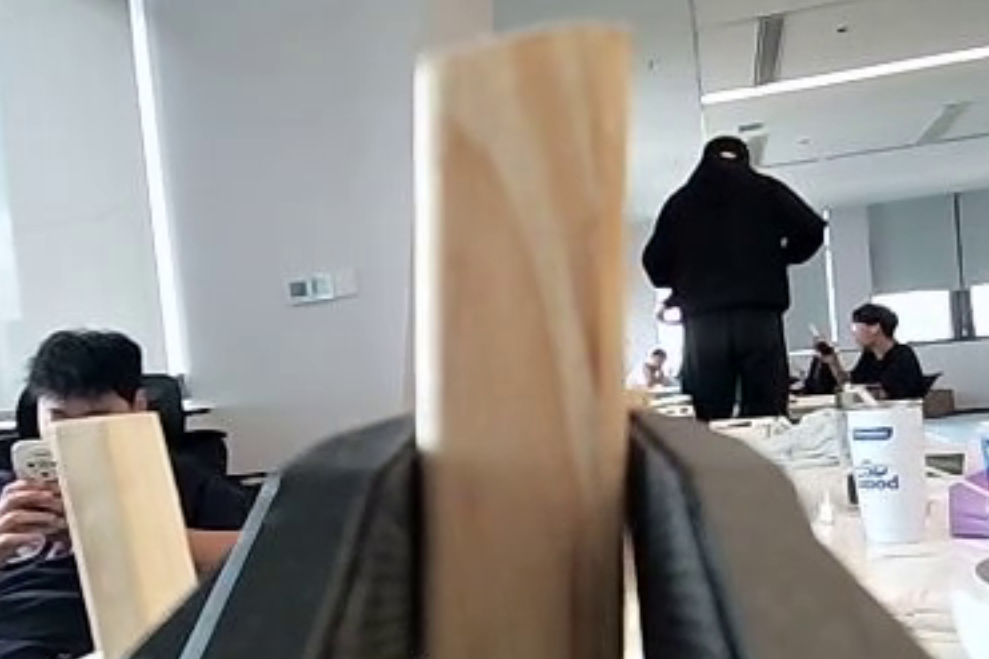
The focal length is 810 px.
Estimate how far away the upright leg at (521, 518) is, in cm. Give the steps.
True span: about 2.1 cm
Endpoints: (425, 518), (622, 518)
Span in the image = 622 - 425 = 197 px
Distance = focal length * true span / span in the image = 810 * 2.1 / 197 = 8.6 cm
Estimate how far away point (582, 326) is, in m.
0.083
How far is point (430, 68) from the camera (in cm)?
8.5
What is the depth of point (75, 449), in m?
0.246
